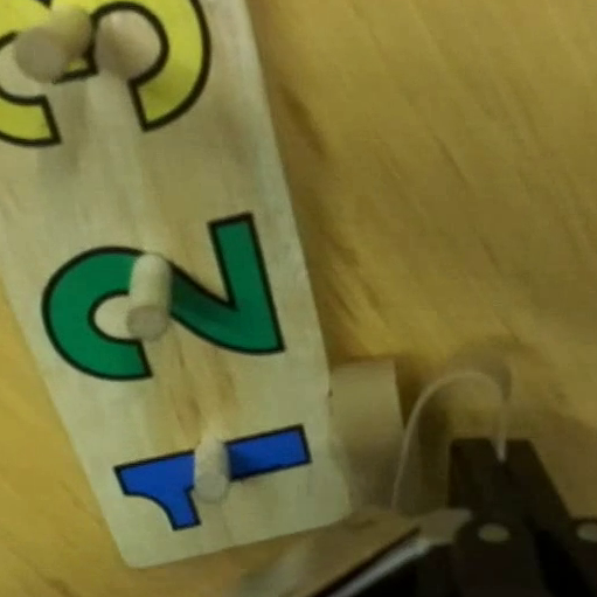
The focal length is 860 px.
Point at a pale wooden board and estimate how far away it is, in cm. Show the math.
Pixel: (111, 166)
Edges: (4, 280), (291, 213)
Apparent span = sqrt((291 - 4)^2 + (280 - 213)^2) = 295 px
Actual span ≈ 5.2 cm
Depth = focal length * actual span / apparent span = 860 * 5.2 / 295 = 15.2 cm
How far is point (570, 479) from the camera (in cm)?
20.4
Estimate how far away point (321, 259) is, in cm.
16.8
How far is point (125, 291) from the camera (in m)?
0.15
